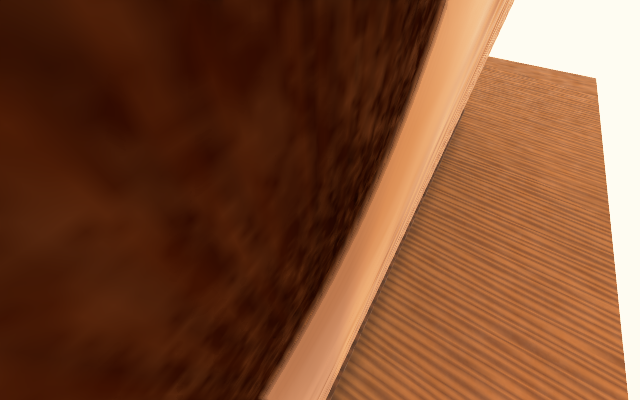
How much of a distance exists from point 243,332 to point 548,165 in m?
1.521

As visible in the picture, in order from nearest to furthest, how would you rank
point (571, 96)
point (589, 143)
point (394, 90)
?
point (394, 90) → point (589, 143) → point (571, 96)

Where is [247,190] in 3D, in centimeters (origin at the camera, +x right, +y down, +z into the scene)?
(-4.9, -0.6, 17.7)

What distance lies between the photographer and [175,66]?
0.102 meters

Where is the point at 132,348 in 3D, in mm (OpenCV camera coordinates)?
(-104, 82, 144)

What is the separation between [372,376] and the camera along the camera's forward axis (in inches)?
28.03

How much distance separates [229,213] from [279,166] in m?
0.054

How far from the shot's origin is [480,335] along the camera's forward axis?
77.3 centimetres

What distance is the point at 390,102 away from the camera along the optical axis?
410 millimetres

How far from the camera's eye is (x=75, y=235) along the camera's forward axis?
0.096m

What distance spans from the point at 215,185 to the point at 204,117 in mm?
40

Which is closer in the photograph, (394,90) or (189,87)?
(189,87)

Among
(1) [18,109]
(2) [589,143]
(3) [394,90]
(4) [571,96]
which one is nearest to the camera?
(1) [18,109]

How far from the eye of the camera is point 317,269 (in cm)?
44.3

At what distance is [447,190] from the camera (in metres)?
1.129

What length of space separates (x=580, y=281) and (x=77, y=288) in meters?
1.260

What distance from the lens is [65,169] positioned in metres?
0.085

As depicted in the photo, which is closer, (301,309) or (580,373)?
(301,309)

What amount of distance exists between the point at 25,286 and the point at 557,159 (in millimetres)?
1708

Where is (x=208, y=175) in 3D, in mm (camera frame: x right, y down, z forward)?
(-60, -13, 141)

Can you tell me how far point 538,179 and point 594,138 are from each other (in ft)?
1.714

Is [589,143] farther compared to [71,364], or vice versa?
[589,143]

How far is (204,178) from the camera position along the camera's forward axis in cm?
13.9
